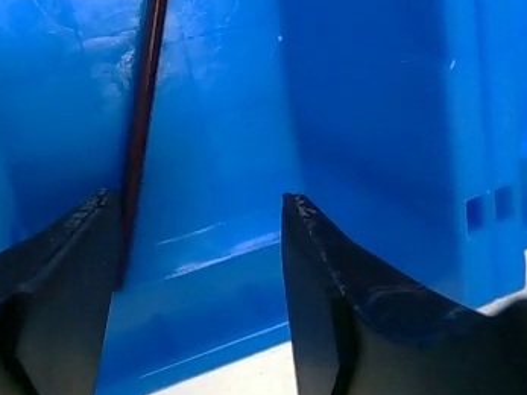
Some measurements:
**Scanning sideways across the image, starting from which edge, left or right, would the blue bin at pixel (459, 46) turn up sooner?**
right

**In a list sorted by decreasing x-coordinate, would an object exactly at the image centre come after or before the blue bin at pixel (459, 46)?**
after

